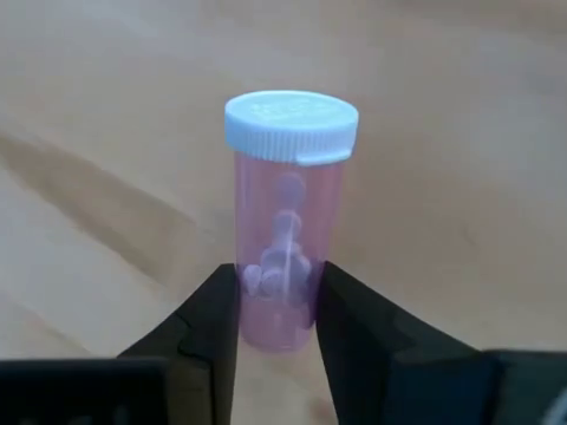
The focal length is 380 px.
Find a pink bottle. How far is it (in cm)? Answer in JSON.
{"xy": [289, 128], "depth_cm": 7.4}
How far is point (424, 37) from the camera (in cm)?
9.7
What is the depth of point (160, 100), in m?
0.126
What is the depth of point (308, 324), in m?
0.101
